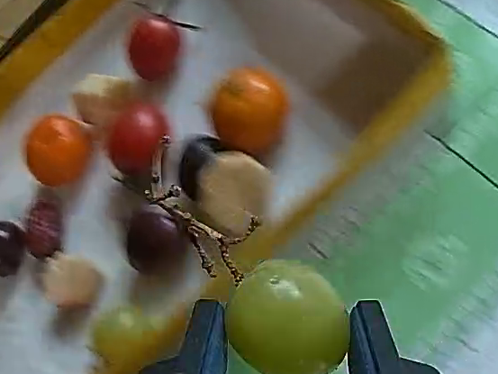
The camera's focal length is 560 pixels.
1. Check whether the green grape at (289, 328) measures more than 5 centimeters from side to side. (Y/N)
N
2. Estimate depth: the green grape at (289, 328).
11.1 centimeters.
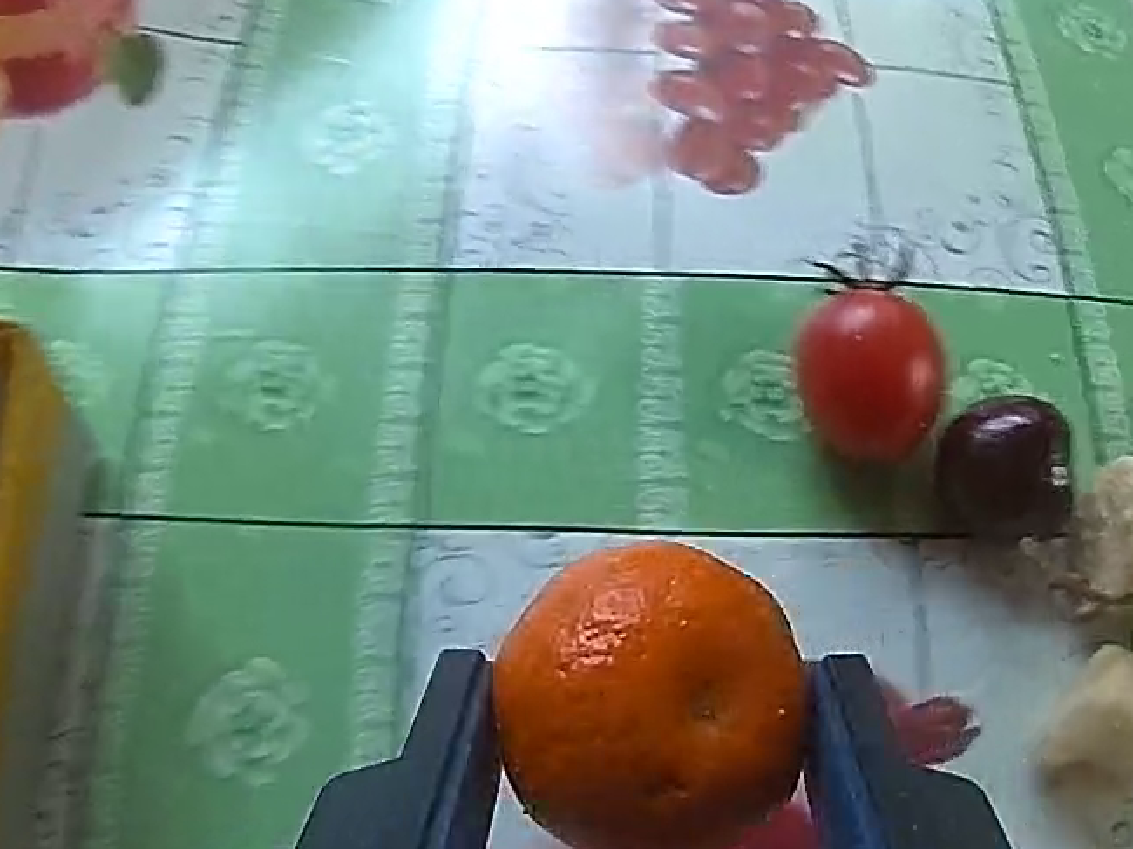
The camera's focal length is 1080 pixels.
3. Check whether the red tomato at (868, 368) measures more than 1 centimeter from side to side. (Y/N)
Y
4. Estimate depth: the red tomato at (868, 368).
19.7 centimeters.
